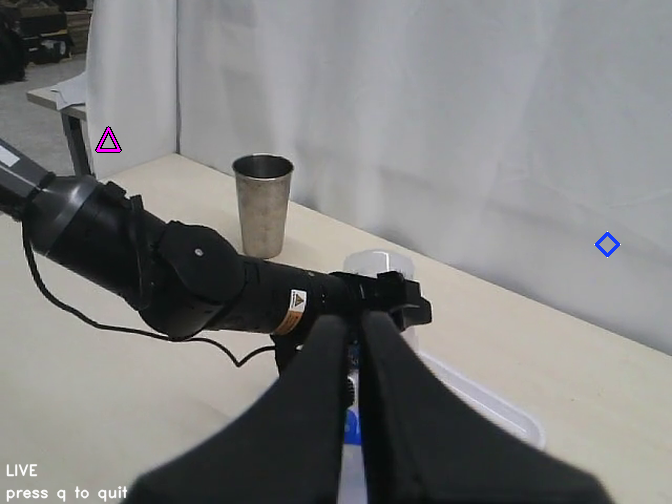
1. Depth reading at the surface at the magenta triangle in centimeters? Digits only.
99.1
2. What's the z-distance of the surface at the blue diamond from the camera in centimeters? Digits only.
71.5
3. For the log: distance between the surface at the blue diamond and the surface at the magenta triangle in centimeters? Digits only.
87.1
